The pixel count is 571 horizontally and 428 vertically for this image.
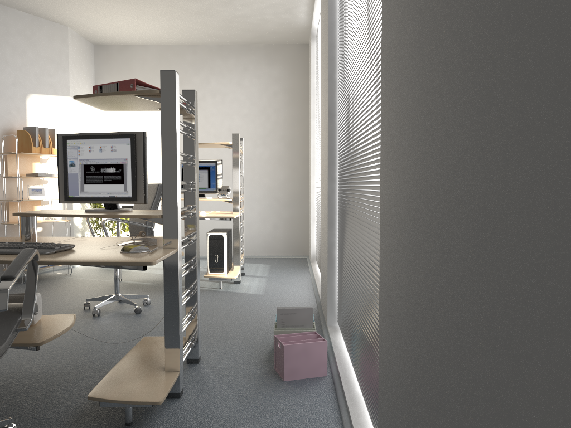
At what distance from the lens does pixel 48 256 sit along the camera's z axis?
207 cm

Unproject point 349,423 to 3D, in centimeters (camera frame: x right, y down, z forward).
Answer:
(27, 88, 208)

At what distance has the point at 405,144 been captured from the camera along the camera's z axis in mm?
1083

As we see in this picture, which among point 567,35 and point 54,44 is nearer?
point 567,35

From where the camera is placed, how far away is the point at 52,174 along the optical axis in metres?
5.54

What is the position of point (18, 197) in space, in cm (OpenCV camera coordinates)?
(-301, -19, 558)

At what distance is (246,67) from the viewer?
22.6 feet

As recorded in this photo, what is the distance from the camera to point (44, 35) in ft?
19.1

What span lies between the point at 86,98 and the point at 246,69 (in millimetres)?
4694

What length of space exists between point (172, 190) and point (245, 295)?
2.46m

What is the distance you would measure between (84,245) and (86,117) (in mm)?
4749

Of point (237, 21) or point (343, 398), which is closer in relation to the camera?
point (343, 398)

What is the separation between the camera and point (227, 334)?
3.43 meters

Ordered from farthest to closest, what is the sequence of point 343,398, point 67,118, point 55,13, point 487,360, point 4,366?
point 67,118 > point 55,13 > point 4,366 > point 343,398 > point 487,360

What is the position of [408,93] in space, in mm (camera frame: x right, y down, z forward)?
(261, -257, 1051)

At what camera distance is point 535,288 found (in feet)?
1.66

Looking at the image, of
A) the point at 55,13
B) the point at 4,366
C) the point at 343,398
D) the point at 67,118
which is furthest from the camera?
the point at 67,118

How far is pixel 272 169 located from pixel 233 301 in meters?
2.94

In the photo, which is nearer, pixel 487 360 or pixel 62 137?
pixel 487 360

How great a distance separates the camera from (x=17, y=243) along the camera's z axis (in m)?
2.33

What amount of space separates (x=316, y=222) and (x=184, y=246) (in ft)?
12.0

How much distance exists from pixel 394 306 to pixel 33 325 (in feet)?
7.22

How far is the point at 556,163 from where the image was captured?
1.53ft
